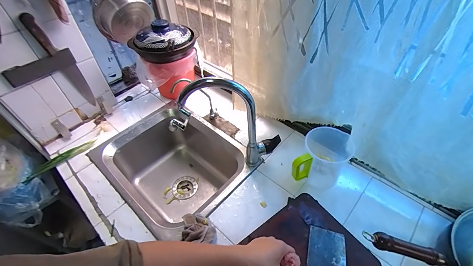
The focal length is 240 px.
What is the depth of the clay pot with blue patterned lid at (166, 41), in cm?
87.3
